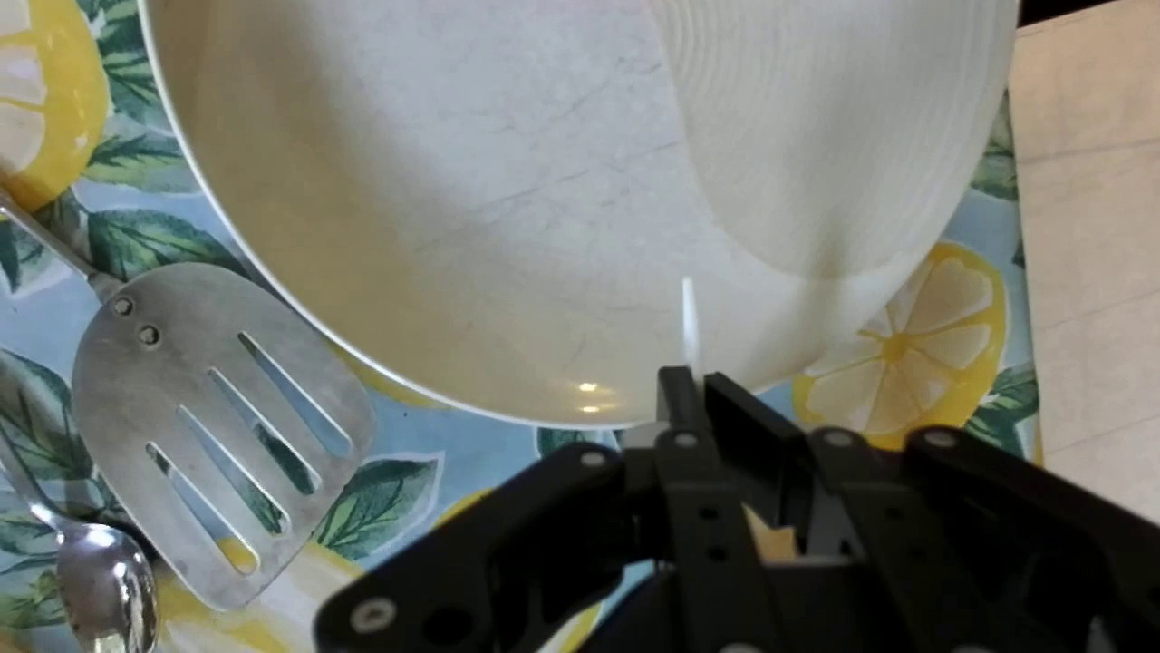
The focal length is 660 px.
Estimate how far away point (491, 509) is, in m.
0.108
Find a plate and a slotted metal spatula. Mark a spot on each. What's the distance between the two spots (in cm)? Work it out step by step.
Plate: at (485, 161), depth ≈ 19.3 cm
Slotted metal spatula: at (203, 356), depth ≈ 19.0 cm
Offset in the image plane ≈ 9.8 cm
Depth offset = 19.3 - 19.0 = 0.3 cm
Distance = √(offset in the image plane² + depth offset²) = √(9.8² + 0.3²) = 9.8 cm
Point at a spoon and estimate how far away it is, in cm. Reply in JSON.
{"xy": [106, 583], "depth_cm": 19.5}
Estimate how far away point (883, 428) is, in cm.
23.7
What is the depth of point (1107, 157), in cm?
104.8
